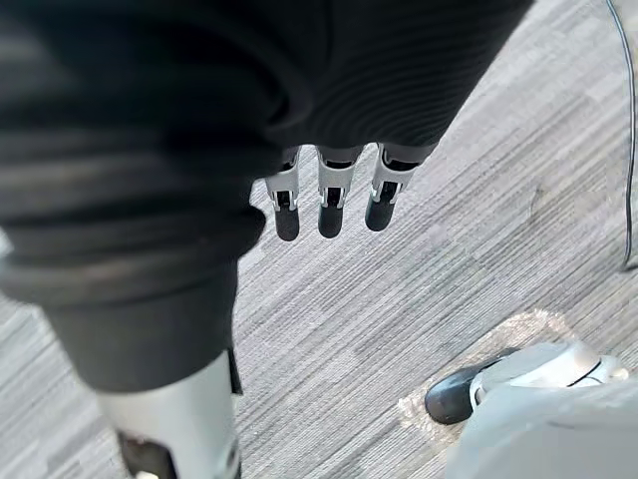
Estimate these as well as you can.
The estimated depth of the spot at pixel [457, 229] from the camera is 554 mm.
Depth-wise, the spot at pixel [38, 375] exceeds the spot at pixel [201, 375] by 703 mm.
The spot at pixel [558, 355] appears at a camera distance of 302 mm.
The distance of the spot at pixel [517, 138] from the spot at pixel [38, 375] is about 1231 mm.
